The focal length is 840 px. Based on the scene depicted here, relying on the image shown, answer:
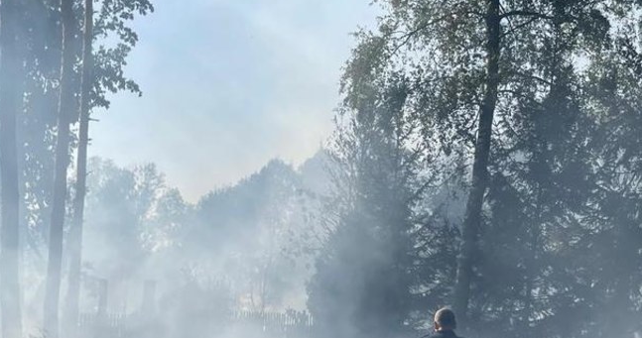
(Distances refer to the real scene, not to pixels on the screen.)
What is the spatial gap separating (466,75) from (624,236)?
581 cm

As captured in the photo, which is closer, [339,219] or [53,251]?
[53,251]

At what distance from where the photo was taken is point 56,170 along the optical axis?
21402 millimetres

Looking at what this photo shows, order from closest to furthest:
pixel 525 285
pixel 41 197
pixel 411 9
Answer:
pixel 411 9
pixel 525 285
pixel 41 197

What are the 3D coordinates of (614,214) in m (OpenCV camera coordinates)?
(7.31, 1.14, 20.63)

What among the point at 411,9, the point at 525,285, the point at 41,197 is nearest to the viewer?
the point at 411,9

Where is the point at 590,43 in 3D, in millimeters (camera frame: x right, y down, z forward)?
(5924, -2756, 18381)

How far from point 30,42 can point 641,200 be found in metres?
22.4

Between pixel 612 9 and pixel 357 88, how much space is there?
595cm

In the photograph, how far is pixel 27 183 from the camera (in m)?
33.8

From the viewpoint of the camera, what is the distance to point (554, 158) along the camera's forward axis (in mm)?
22407

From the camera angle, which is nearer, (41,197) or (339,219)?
(339,219)

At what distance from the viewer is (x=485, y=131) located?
19.1 metres

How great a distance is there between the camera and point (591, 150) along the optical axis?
2216 centimetres

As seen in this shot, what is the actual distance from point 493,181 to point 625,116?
13.8 feet

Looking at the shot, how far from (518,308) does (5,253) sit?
1351cm

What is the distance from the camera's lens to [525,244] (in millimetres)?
23048

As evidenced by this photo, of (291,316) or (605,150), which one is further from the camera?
(291,316)

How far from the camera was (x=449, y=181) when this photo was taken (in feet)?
74.2

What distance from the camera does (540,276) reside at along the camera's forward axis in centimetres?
2272

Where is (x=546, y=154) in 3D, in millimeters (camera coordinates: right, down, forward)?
(6007, -392, 22235)

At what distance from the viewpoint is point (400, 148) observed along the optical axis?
24906mm

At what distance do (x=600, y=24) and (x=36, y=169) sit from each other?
917 inches
